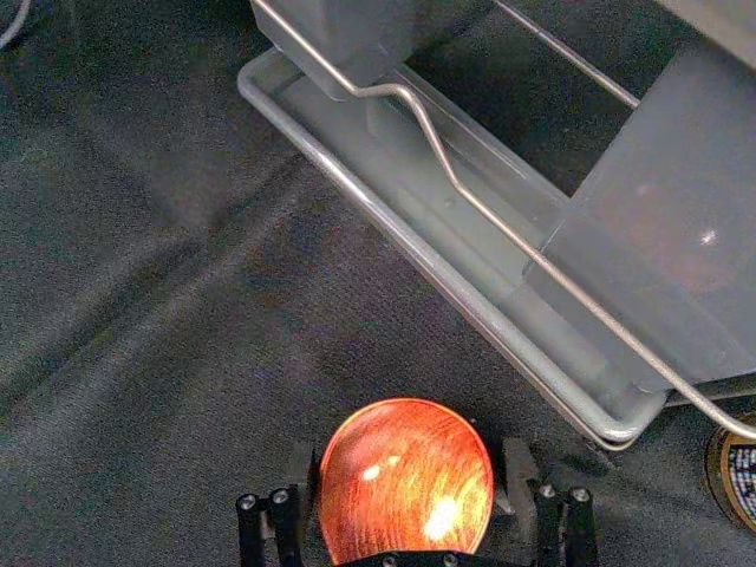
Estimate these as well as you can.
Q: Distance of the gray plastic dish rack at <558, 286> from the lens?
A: Around 147 mm.
